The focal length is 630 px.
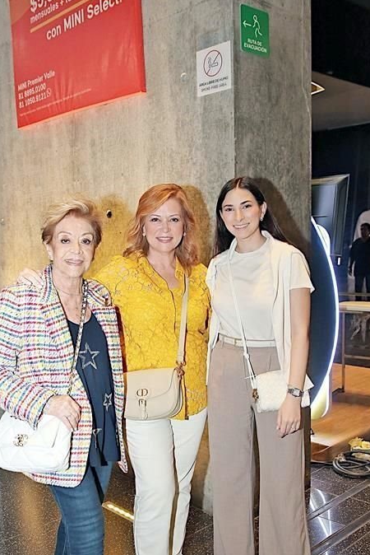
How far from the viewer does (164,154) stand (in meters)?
3.33

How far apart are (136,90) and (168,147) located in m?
0.38

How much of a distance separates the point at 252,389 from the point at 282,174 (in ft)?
4.40

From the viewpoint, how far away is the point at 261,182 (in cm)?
310

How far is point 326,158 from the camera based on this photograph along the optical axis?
43.0 feet

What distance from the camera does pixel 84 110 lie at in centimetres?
386

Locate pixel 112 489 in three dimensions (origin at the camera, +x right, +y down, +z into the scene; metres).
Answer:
(-0.41, 1.20, 3.50)

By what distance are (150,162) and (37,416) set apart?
75.4 inches

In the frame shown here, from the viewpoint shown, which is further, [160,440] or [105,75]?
[105,75]

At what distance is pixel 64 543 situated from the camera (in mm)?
2148

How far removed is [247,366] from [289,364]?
157mm

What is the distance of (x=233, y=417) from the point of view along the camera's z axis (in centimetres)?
229

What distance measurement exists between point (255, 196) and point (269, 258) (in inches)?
8.8

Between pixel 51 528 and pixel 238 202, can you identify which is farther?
pixel 51 528

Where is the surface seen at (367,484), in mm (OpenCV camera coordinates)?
(1026, 1165, 3530)

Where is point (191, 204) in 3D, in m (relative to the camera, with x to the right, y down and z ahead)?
(0.03, -0.36, 3.18)

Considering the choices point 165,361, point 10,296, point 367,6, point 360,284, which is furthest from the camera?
point 360,284

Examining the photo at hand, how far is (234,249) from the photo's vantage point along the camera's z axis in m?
2.34

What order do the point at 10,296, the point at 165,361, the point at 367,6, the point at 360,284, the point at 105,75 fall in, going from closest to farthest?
the point at 10,296, the point at 165,361, the point at 105,75, the point at 367,6, the point at 360,284

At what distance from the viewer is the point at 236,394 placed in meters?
2.28

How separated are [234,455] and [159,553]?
17.9 inches

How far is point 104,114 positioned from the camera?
12.1ft

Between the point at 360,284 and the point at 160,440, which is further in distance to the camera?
the point at 360,284
